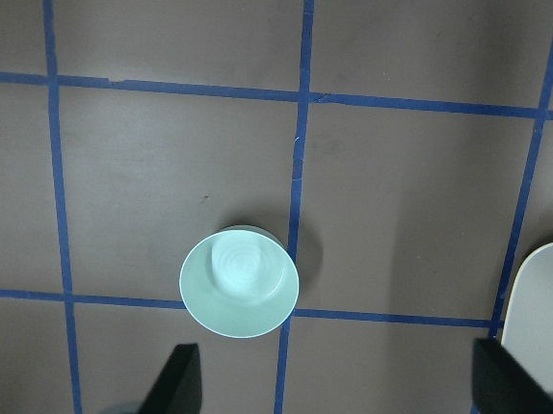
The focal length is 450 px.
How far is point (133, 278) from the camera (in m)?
0.488
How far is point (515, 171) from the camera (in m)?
0.460
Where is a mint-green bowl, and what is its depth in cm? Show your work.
Position in the image: (239, 278)
Edges: (186, 307), (292, 260)
Size in the image = √((292 - 186)² + (307 - 260)²) = 116 px
Real size ≈ 11.5 cm
Depth = focal length × real size / size in the image = 450 × 11.5 / 116 = 44.6 cm
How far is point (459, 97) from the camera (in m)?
0.440
